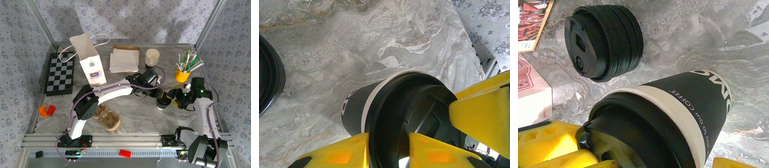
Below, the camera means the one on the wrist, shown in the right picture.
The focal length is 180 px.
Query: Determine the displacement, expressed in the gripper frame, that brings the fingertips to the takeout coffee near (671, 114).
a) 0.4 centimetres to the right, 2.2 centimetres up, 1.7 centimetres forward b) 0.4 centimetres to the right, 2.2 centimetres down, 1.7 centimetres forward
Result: a)
